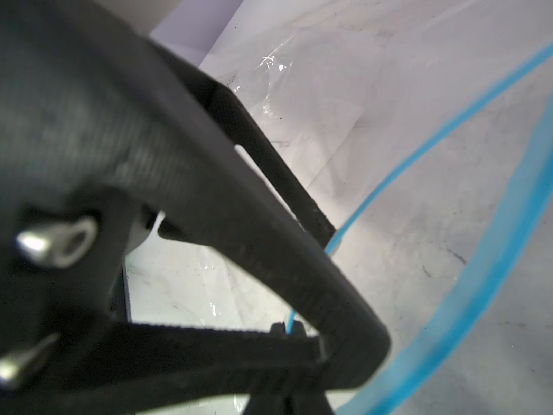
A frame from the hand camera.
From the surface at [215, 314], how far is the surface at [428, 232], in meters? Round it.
Best guess: 0.18 meters.
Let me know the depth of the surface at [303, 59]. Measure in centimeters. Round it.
Maybe 27 centimeters.
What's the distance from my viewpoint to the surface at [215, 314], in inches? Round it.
8 inches from the camera.
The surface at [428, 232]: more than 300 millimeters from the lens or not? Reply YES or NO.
NO.
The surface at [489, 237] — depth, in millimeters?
Roughly 115 millimeters from the viewpoint.
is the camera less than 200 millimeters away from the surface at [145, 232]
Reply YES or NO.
YES.
